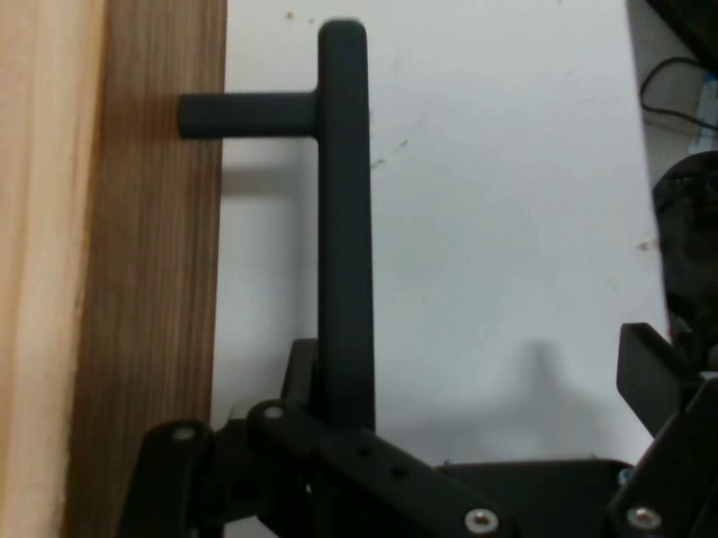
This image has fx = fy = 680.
the handle located at (344, 224) z-depth = 17.0 cm.
pixel (431, 26) z-depth = 27.6 cm.
sensor-to-pixel (570, 201) distance = 25.3 cm.
which nearer pixel (315, 40) or pixel (502, 350) = Pixel (502, 350).
